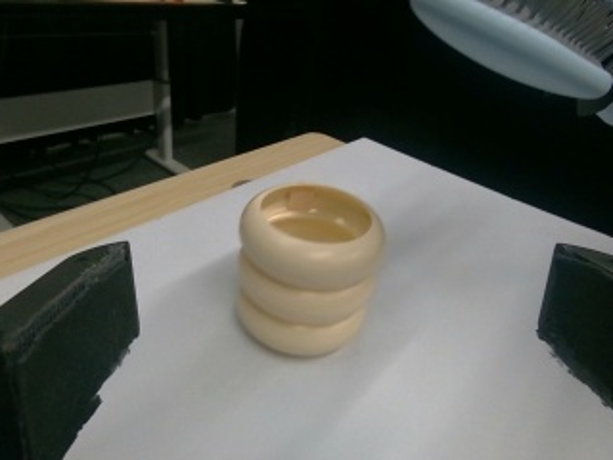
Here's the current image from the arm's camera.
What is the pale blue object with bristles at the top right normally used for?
Brushing hair
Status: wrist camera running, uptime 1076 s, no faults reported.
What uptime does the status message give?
1076 s
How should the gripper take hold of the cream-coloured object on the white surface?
Gently, around its sides
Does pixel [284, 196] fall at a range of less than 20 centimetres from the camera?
no
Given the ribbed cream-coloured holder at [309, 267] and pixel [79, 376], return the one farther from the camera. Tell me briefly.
The ribbed cream-coloured holder at [309, 267] is the more distant one.
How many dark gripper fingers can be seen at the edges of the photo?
Two
